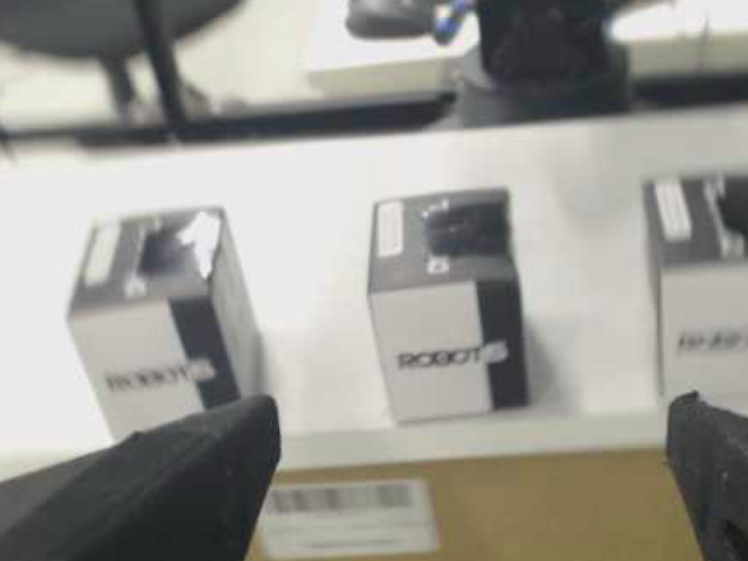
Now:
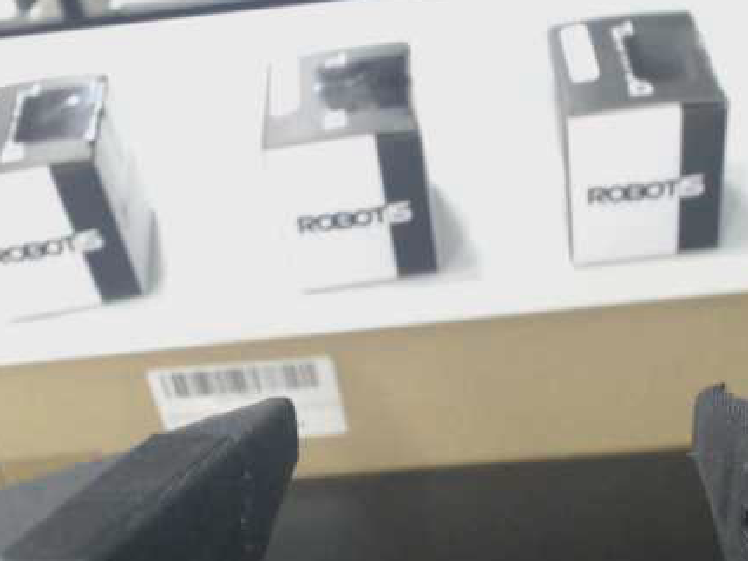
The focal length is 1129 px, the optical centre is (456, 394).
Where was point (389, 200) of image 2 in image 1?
[486, 341]
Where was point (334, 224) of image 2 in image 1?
[432, 362]
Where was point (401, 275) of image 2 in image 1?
[494, 409]
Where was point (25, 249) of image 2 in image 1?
[142, 377]
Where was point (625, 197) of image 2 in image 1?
[714, 346]
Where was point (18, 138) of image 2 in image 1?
[140, 272]
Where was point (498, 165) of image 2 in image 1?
[589, 302]
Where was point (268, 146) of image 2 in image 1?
[374, 289]
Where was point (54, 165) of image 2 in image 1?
[173, 301]
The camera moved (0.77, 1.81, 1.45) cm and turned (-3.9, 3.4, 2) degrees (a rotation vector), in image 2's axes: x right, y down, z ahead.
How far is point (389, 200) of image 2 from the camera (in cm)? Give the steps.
In image 1: (486, 341)
Lens distortion: small
Without the rotation = (486, 341) rotated by (3.9, -3.4, -2) degrees = (416, 264)
Parallax in y = 264 - 200 = 64 px
Pixels from centre = 264 - 394 = -130 px
Depth = (focal length · move down - pixels from centre · move ahead) / parallax = (1129 · 1.81 - (-130) · 1.45) / 64 = (2043.49 - (-188.5)) / 64 = 2231.99 / 64 = 34.9 cm
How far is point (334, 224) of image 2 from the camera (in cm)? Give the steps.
In image 1: (432, 362)
Lens distortion: small
Without the rotation = (432, 362) rotated by (3.9, -3.4, -2) degrees = (362, 287)
Parallax in y = 287 - 224 = 63 px
Pixels from centre = 287 - 394 = -107 px
Depth = (focal length · move down - pixels from centre · move ahead) / parallax = (1129 · 1.81 - (-107) · 1.45) / 63 = (2043.49 - (-155.15)) / 63 = 2198.64 / 63 = 34.9 cm
